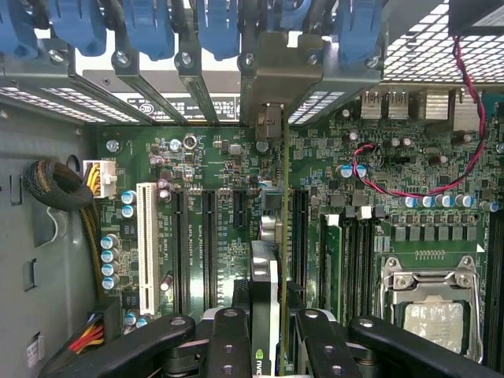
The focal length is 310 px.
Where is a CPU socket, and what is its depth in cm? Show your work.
Position in the image: (429, 304)
Edges: (379, 310), (479, 309)
Apparent span = √((479 - 379)² + (310 - 309)²) = 100 px
Physical span ≈ 7.3 cm
Distance from the camera = focal length × physical span / apparent span = 310 × 7.3 / 100 = 22.6 cm
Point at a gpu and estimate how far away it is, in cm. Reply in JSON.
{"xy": [266, 291], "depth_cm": 12.4}
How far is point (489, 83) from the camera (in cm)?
17.6
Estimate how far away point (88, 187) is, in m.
0.173
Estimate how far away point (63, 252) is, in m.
0.178
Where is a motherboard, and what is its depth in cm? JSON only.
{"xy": [196, 157], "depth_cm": 20.9}
